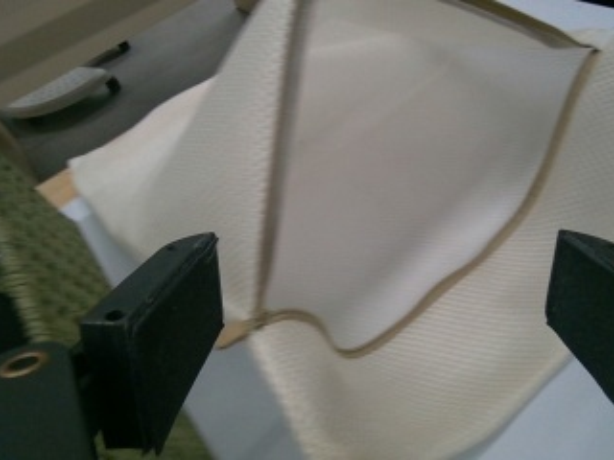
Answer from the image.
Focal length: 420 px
Is the spot at pixel (363, 336) less than 200 mm away from where the picture was taken? Reply YES or NO.

NO

is the camera less than 600 mm away from the spot at pixel (419, 215)
Reply YES or NO.

YES

How far is the spot at pixel (269, 75) from me, looking through this camera, in millimetres? No need to be exact.

190

As seen in the photo, which lies farther from the camera: the spot at pixel (346, 372) or the spot at pixel (52, 146)?

spot at pixel (52, 146)

So which is further, the spot at pixel (198, 246) or the spot at pixel (150, 23)?

spot at pixel (150, 23)

